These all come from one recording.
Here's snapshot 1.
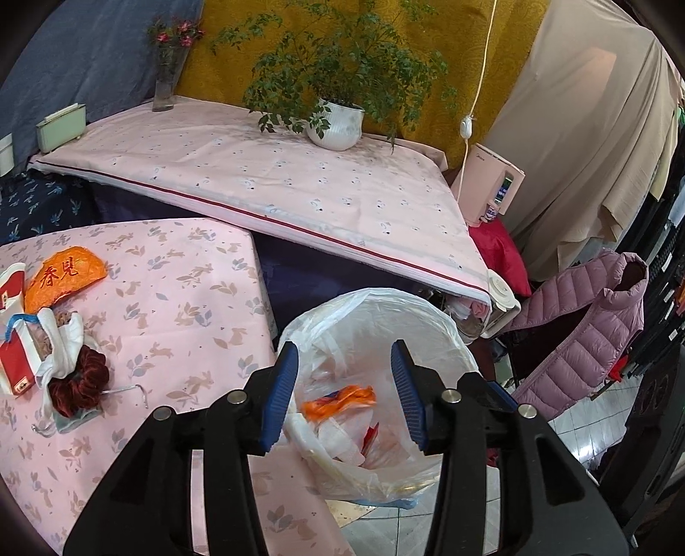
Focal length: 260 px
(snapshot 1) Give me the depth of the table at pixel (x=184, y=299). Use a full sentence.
The distance from the camera to the table at pixel (x=184, y=299) is 275 mm.
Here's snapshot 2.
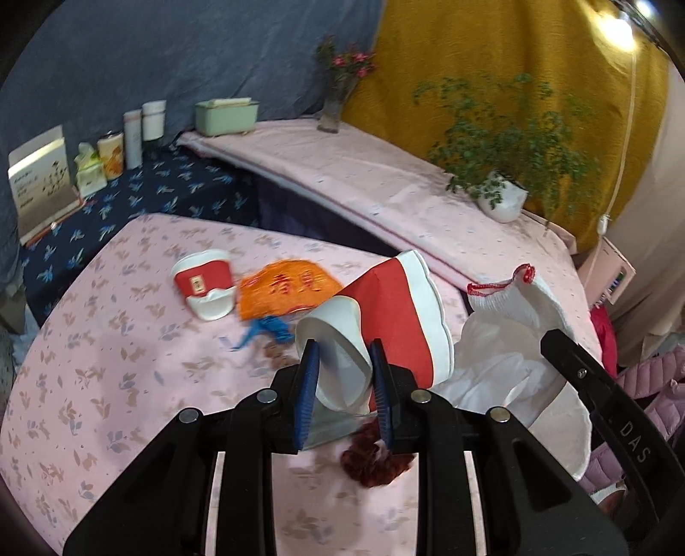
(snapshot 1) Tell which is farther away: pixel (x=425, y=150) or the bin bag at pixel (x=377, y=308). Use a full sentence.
Comparing pixel (x=425, y=150) with the bin bag at pixel (x=377, y=308), the object at greater depth is pixel (x=425, y=150).
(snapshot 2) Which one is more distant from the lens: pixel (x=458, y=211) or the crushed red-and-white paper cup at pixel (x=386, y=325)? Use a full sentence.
Of the pair pixel (x=458, y=211) and the crushed red-and-white paper cup at pixel (x=386, y=325), the one farther out is pixel (x=458, y=211).
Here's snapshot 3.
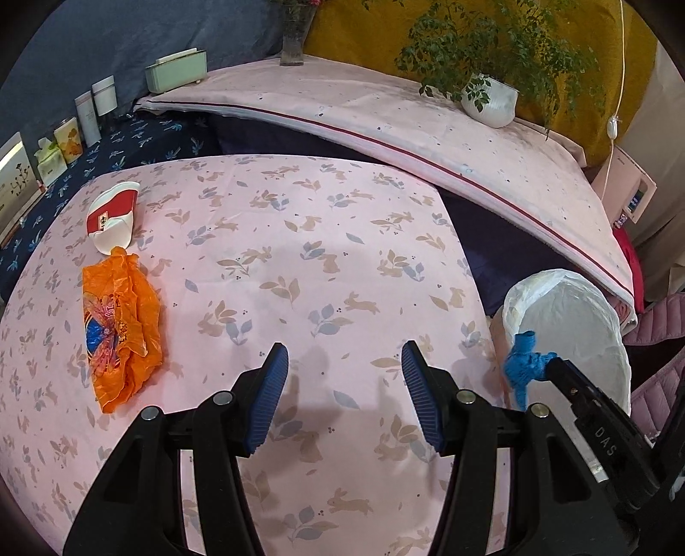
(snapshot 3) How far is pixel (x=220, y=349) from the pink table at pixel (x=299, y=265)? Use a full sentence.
From pixel (x=220, y=349) to the pink table at pixel (x=299, y=265) it is 101 mm.
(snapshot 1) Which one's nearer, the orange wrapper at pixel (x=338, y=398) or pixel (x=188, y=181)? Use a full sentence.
Looking at the orange wrapper at pixel (x=338, y=398) and pixel (x=188, y=181), the camera sits closer to pixel (x=188, y=181).
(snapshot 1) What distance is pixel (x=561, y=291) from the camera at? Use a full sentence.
The distance from the camera to pixel (x=561, y=291) is 616 mm.
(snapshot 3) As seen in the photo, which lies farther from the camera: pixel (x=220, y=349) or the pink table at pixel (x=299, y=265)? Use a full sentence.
Between pixel (x=220, y=349) and the pink table at pixel (x=299, y=265), the more distant from the lens is the pink table at pixel (x=299, y=265).
